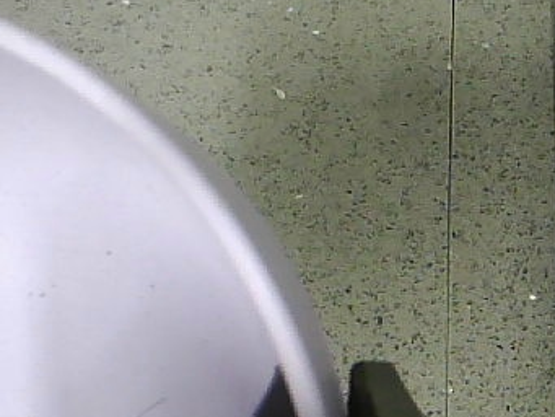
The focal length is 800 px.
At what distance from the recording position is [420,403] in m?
0.351

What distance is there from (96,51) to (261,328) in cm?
34.2

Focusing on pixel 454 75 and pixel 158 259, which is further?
pixel 454 75

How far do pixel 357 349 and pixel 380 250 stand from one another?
5.0 centimetres

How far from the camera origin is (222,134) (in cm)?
41.4

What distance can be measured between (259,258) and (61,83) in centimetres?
4.7

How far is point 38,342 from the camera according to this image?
0.148m

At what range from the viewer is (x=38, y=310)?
0.485ft

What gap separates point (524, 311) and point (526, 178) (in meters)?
0.068

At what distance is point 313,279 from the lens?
1.242ft

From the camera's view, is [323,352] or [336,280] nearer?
[323,352]

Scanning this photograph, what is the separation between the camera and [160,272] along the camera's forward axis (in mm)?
137

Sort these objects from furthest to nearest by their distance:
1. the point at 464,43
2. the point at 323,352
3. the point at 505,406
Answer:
the point at 464,43, the point at 505,406, the point at 323,352

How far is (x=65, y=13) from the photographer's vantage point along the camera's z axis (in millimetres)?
454

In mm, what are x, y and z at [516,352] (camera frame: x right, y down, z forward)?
(108, 65, 356)

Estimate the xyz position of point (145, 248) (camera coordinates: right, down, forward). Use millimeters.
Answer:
(-22, 7, 137)

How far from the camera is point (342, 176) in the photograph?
0.398 m

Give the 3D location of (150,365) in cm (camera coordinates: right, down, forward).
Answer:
(-2.2, 2.7, 14.0)

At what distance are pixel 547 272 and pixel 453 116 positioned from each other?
0.306 feet

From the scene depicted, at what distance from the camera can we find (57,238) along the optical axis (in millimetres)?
144

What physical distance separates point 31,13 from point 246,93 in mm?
130

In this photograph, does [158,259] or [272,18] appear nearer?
[158,259]

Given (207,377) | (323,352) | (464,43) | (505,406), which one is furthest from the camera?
(464,43)
